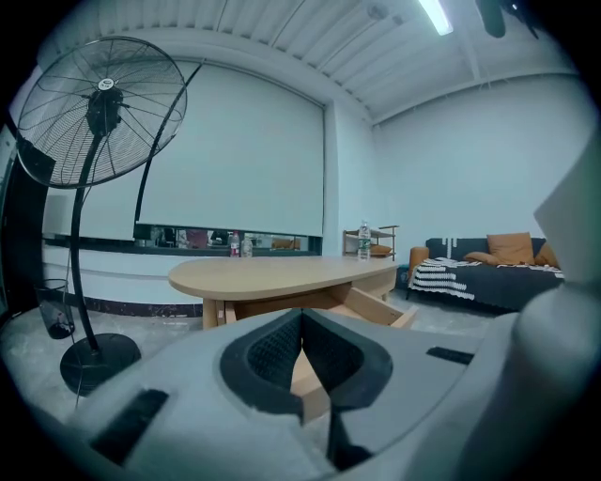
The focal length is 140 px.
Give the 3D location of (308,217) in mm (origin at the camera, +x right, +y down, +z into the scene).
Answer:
(74, -254, 1550)

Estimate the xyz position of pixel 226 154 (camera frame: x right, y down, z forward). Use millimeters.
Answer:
(-661, -758, 1052)

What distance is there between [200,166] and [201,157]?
0.291ft

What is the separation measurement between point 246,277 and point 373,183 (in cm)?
221.4

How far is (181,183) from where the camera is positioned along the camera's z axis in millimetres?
870

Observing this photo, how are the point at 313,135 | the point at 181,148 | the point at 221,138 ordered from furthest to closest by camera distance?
the point at 313,135 > the point at 221,138 > the point at 181,148

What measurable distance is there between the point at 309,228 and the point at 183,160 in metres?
1.36

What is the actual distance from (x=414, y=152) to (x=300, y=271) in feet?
8.29

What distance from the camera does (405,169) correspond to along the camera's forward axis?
1761mm

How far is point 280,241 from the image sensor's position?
168.2 centimetres

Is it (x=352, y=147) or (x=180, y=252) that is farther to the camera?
(x=352, y=147)

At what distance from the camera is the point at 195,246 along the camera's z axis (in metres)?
1.15

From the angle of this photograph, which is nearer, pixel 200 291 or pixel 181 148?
pixel 200 291

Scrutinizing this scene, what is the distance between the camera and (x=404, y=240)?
5.941 ft

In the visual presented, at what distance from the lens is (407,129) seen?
5.367 feet

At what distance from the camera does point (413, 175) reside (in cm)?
166.8

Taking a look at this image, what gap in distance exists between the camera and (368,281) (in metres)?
0.49
